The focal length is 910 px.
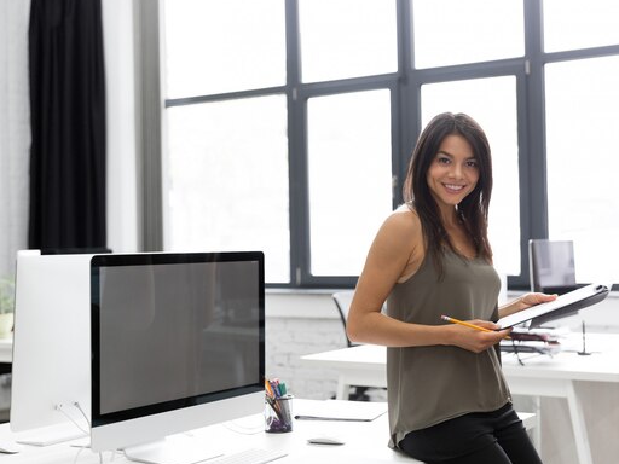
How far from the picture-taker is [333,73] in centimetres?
541

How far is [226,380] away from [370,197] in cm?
325

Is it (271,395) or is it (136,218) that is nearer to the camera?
(271,395)

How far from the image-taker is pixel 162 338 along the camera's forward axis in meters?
2.00

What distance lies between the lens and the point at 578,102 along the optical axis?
4700 millimetres

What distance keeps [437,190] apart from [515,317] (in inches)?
13.1

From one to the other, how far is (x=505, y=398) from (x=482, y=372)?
10cm

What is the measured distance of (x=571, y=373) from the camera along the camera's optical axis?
2.92 m

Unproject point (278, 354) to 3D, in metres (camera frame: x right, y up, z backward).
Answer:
(-0.18, -0.73, -5.43)

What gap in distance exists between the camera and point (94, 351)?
1.86 m

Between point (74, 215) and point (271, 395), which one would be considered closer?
point (271, 395)

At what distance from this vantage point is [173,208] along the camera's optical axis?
237 inches

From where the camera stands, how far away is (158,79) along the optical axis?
235 inches

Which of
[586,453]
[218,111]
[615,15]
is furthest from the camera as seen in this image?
[218,111]

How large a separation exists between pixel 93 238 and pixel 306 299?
5.05ft

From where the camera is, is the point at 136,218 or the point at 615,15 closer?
the point at 615,15

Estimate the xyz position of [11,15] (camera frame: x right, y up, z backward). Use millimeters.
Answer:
(-1968, 1434, -6057)

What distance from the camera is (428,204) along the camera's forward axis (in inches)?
79.4

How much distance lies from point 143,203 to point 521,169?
252 cm

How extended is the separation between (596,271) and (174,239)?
2.73m

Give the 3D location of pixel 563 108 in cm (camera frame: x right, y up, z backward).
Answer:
(133, 65, -474)

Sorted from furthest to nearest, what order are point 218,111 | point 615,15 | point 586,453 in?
point 218,111
point 615,15
point 586,453

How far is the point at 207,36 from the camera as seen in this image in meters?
5.87
